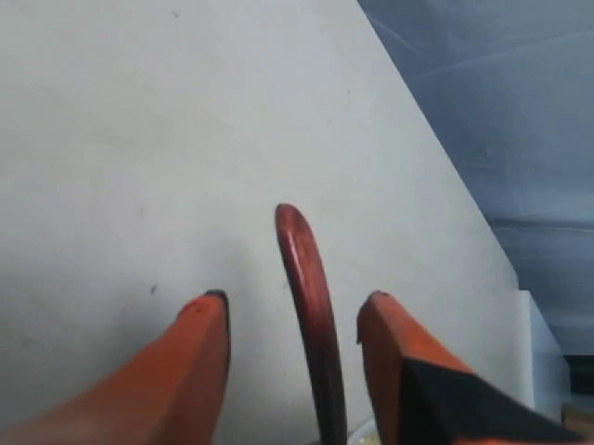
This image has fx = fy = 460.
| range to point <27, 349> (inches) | 5 |
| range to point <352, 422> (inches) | 11 |
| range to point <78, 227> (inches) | 5 |
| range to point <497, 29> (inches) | 21 |
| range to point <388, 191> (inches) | 15 |
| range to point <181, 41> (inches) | 7 |
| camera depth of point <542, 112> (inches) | 26 |
